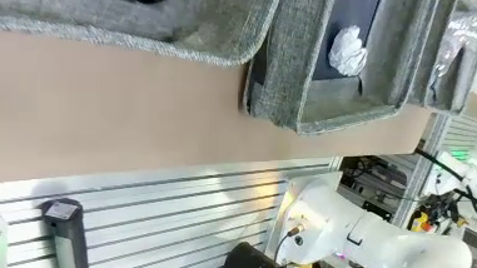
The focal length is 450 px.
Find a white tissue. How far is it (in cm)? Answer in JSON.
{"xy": [348, 53], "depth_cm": 55.0}
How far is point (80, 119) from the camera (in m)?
0.37
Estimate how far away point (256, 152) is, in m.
0.63
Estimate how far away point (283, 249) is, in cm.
105.4
